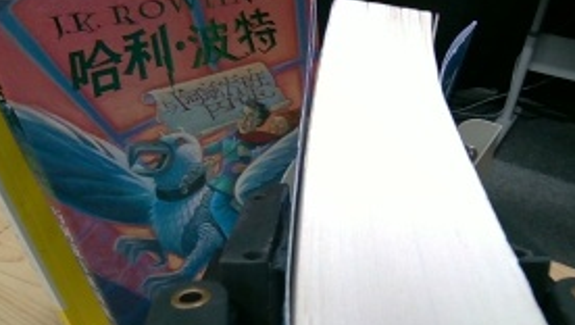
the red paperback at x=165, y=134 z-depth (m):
0.251
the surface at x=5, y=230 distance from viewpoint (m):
0.423
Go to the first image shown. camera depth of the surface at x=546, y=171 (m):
1.550
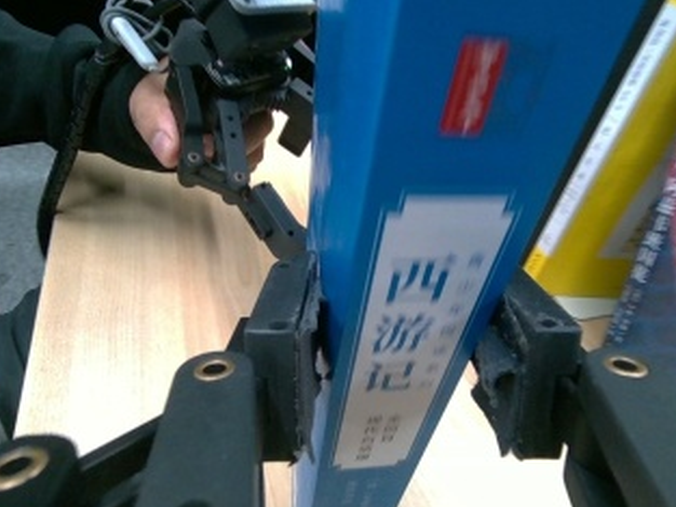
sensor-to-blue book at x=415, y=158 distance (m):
0.059
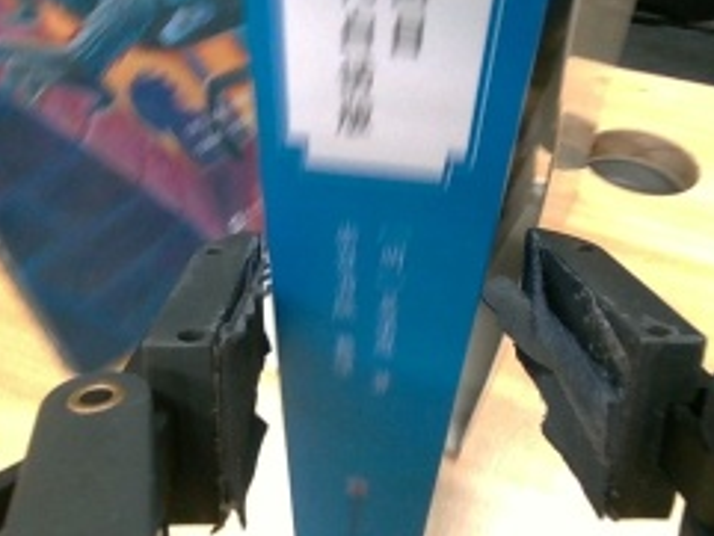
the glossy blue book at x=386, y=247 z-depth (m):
0.073
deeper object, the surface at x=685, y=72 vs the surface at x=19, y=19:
surface at x=685, y=72
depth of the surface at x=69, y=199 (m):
0.177
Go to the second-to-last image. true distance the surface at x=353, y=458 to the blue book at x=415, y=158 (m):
0.079
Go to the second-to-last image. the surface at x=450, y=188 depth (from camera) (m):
0.062
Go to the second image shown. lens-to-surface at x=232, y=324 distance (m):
0.298
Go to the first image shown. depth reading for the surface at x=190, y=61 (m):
0.249
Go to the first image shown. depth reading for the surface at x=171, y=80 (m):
0.246
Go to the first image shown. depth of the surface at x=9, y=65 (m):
0.200
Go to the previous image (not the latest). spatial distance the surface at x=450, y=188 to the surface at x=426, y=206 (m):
0.004
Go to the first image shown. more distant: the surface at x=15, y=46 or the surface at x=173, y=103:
surface at x=173, y=103
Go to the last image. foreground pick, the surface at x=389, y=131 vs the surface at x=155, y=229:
surface at x=389, y=131
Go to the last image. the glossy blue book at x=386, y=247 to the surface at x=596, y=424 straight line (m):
0.035
